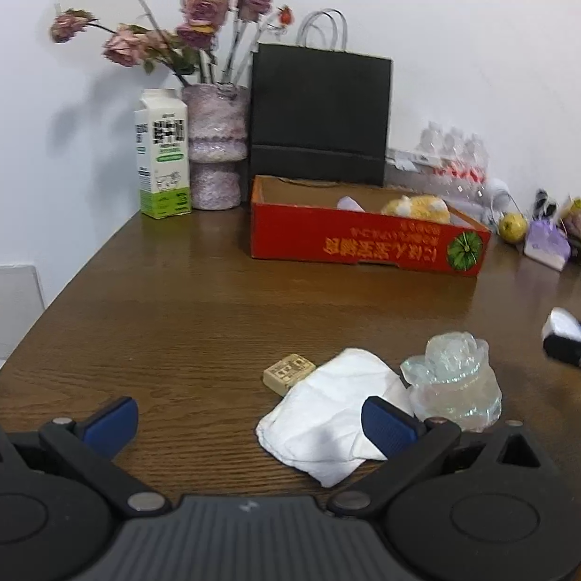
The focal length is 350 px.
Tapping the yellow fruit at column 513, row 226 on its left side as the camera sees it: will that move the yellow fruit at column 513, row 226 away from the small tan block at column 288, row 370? Yes
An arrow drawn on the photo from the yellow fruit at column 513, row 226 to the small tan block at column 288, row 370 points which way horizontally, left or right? Left
